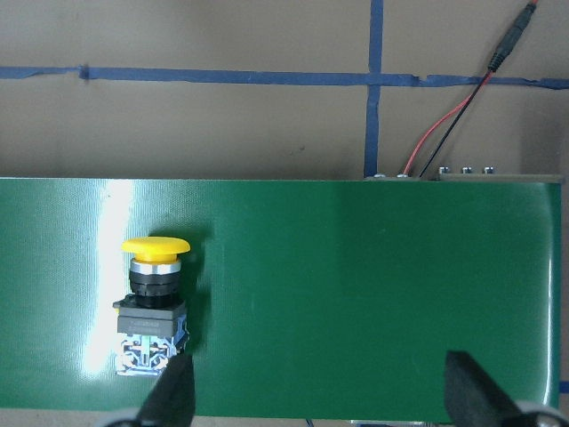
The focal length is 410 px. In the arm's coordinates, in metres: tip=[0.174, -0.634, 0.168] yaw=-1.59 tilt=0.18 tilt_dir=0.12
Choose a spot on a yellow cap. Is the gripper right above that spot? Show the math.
Yellow cap: pixel (151, 249)
Spot straight below the gripper: (310, 315)
Offset right in the image: about -0.094 m
Offset up in the image: about 0.044 m
Image right, in the arm's axes = (cos(yaw), sin(yaw)) = (cos(-1.59), sin(-1.59)) = (-0.019, -1.000)
Image up, in the arm's axes = (-sin(yaw), cos(yaw)) = (1.000, -0.019)
Move = offset right * image right + offset up * image up = -0.094 * (-0.019, -1.000) + 0.044 * (1.000, -0.019) = (0.046, 0.093) m
Target = tip + move = (0.174, -0.634) + (0.046, 0.093) = (0.220, -0.541) m
Distance to move = sqrt(0.046^2 + 0.093^2) = 0.104 m
Lined up (within 0.02 m)? 0.104 >= 0.02, so no
